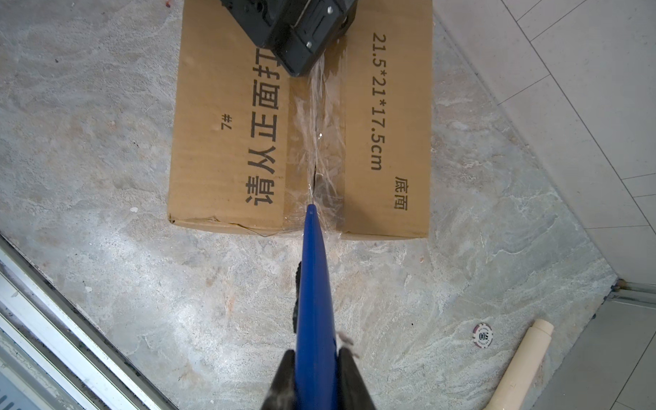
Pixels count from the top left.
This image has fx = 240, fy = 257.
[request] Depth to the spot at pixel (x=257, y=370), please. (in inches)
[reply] around 12.9 inches
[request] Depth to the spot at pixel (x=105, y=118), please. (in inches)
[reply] around 12.5 inches
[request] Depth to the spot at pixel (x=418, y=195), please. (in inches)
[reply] around 7.8 inches
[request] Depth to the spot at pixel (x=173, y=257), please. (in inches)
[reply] around 12.5 inches
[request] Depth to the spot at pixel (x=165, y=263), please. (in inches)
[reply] around 12.4 inches
